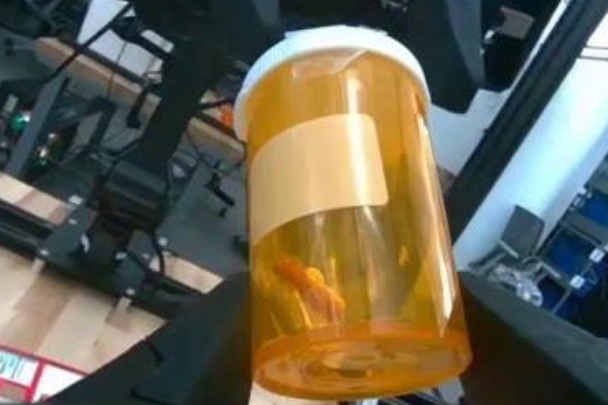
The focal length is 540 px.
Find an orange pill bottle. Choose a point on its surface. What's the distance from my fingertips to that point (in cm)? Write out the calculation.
Where the fingertips would meet: at (359, 297), depth: about 11.0 cm
Orange pill bottle: at (346, 216), depth: about 9.3 cm
Forward = object depth - fingertip depth = 9.3 - 11.0 = -1.7 cm
Right of the fingertips: about -0.4 cm
Down from the fingertips: about -1.7 cm
Distance = sqrt(forward^2 + right^2 + down^2) = sqrt((-1.7)^2 + (-0.4)^2 + (-1.7)^2) = 2.4 cm
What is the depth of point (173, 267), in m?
0.789
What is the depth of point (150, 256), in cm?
73.0
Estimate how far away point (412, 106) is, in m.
0.112
